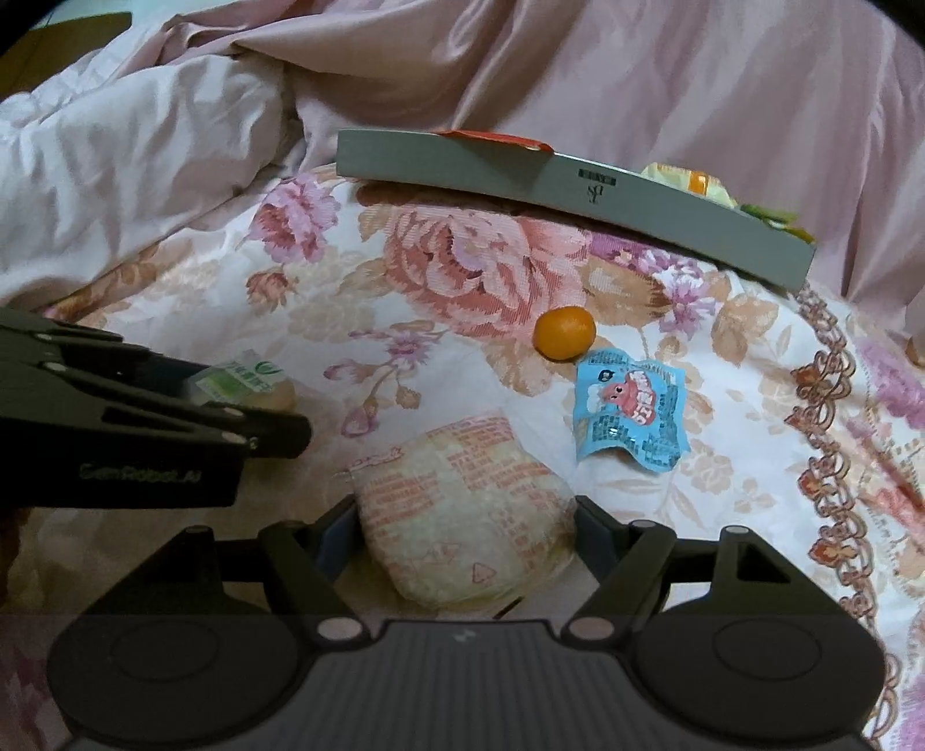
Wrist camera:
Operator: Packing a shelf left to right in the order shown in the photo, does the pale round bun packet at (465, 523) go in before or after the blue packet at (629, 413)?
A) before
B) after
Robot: A
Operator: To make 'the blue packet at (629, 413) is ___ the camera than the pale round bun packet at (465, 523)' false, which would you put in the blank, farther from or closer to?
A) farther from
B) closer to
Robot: B
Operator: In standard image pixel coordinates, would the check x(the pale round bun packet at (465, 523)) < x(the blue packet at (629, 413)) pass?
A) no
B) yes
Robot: B
